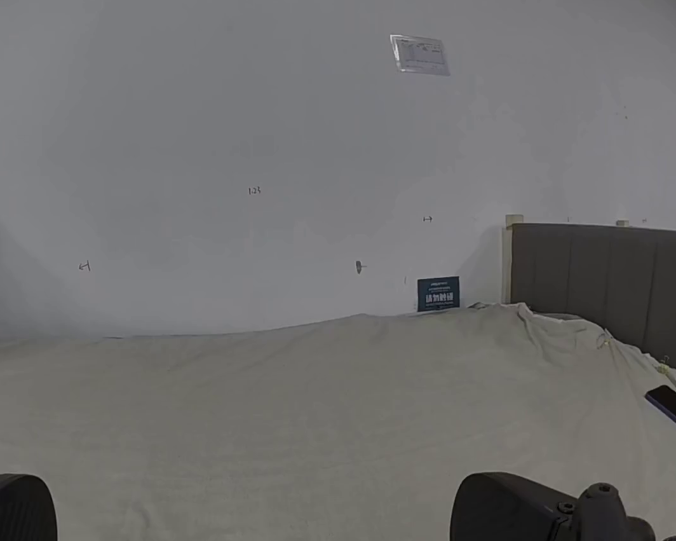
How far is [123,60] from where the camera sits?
3.305ft

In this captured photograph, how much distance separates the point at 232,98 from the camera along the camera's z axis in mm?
1113

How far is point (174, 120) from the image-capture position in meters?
1.08

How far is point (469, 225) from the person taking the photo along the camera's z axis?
133.4 cm

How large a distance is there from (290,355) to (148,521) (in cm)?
58.0

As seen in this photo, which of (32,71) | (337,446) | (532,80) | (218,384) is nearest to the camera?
(337,446)

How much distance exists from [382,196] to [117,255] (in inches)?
37.41

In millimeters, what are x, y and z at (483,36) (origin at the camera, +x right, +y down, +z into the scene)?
(668, -977, 1273)

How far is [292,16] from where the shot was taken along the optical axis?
1117 mm

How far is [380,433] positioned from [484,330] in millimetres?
588

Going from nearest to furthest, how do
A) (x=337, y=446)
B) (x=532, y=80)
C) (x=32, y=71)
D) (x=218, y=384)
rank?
(x=337, y=446) < (x=218, y=384) < (x=32, y=71) < (x=532, y=80)

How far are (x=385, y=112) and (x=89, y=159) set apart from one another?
1070mm

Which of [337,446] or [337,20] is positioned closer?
[337,446]

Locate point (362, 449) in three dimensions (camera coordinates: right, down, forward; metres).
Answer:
(0.045, 0.255, 0.480)

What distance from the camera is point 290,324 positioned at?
1.23m

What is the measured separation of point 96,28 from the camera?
962 millimetres

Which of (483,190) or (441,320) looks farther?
(483,190)

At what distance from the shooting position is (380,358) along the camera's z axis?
32.99 inches

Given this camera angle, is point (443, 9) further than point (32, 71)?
Yes

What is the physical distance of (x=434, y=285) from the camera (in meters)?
1.33

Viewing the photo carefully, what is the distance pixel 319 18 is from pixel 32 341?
1575 millimetres

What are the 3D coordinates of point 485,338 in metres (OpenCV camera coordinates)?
(0.402, 0.172, 0.922)

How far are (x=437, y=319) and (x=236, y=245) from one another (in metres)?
0.71
